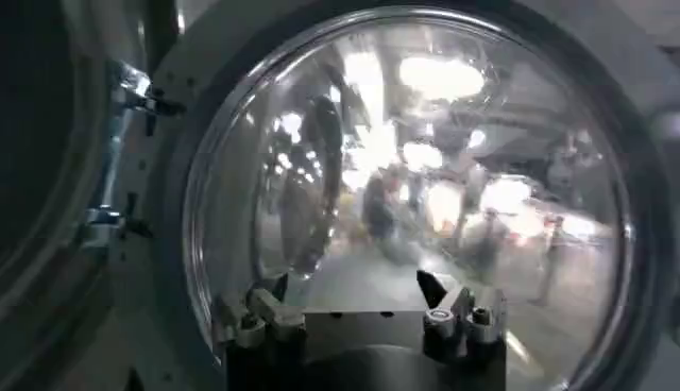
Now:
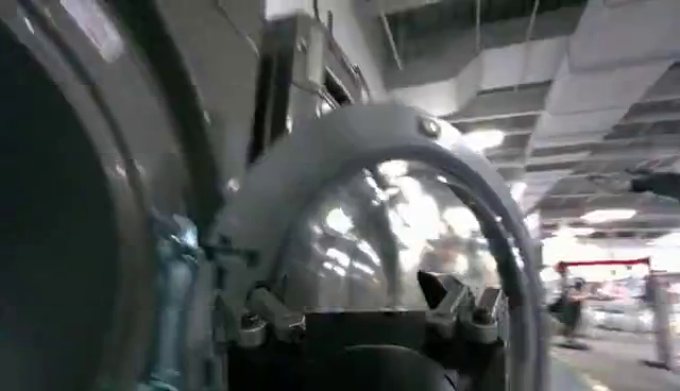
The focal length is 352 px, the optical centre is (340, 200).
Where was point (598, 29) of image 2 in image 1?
out of view
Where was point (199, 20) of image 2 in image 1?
out of view
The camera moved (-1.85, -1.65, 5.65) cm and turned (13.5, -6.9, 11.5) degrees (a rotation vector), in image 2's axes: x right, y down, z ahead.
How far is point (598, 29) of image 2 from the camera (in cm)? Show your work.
In image 1: out of view, so can't triangulate
Estimated depth ~ 438.2 cm
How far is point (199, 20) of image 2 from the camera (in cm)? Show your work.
In image 1: out of view, so can't triangulate
Estimated depth ~ 32.6 cm
